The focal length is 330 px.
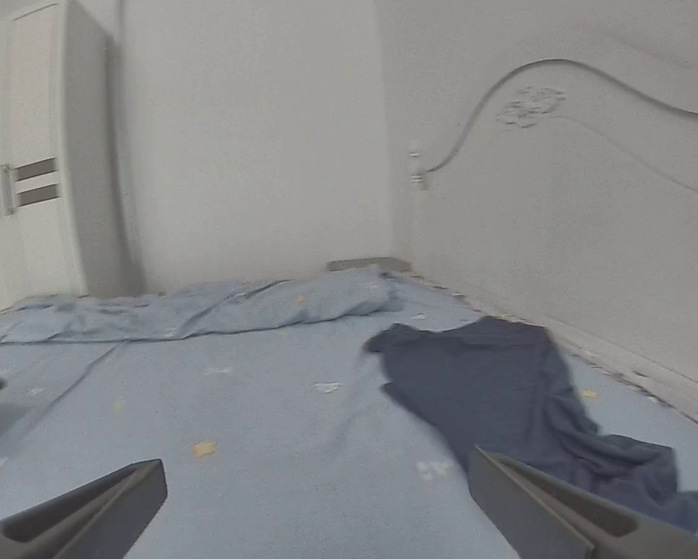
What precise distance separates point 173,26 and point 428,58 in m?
1.49

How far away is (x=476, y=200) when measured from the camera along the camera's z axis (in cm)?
100.2

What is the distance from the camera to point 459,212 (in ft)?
3.62

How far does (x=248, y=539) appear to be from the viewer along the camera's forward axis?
0.25 meters

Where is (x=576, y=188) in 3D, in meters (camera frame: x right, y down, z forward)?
(0.492, -0.197, 0.625)

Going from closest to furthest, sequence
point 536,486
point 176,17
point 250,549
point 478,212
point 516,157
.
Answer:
1. point 536,486
2. point 250,549
3. point 516,157
4. point 478,212
5. point 176,17

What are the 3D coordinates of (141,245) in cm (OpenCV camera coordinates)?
(-121.4, -21.5, 169.0)

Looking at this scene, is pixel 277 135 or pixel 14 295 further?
pixel 277 135

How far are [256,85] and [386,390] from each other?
184.3 centimetres

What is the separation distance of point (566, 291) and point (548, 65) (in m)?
0.52

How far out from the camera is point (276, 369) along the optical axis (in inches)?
24.11

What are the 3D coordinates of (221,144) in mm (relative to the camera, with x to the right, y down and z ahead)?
(-713, -783, 1707)

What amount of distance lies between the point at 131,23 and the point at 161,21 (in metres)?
0.19

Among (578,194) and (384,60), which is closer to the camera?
(578,194)

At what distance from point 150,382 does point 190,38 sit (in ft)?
6.48

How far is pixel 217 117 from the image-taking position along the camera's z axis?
1673mm

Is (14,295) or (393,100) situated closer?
(14,295)

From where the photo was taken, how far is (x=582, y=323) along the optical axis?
0.64 m

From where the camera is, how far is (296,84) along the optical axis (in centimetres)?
174.1

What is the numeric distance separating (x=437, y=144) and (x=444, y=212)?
26.6cm

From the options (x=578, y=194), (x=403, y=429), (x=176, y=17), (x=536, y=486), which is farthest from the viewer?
(x=176, y=17)

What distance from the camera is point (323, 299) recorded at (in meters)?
0.93

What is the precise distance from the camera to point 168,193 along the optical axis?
1.68 metres
